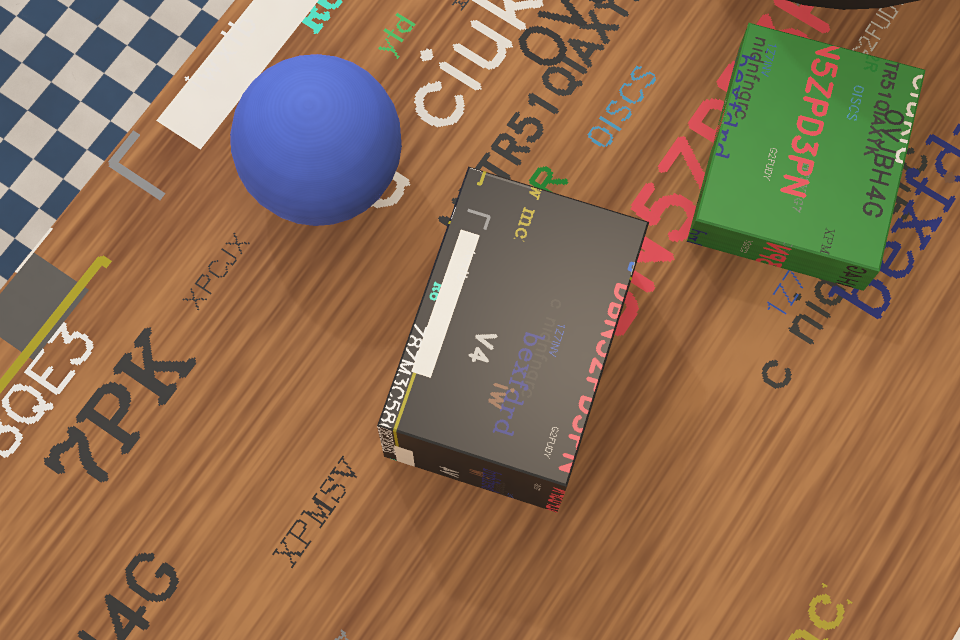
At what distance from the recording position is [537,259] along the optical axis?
1.841 ft

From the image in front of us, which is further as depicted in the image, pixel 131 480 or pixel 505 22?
pixel 505 22

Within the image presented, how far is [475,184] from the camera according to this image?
1.868 ft

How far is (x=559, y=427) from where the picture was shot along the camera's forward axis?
54.3cm

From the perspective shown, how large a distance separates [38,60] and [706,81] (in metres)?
0.826

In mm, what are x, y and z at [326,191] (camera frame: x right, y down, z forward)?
(-58, -48, 574)

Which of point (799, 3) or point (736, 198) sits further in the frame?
point (799, 3)

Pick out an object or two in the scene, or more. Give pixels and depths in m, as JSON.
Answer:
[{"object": "ball", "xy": [316, 139], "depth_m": 0.565}]

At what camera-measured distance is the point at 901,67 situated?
24.37 inches

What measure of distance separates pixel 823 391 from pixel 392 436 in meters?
0.177

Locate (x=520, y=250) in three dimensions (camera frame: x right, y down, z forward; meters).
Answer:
(0.015, -0.026, 0.562)

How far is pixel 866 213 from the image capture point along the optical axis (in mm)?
601

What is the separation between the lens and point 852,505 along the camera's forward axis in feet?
1.948

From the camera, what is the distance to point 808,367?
60.9 centimetres

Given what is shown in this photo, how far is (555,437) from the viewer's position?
542mm

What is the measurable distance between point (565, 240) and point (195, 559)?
0.187m

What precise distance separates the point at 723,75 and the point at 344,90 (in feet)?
0.562
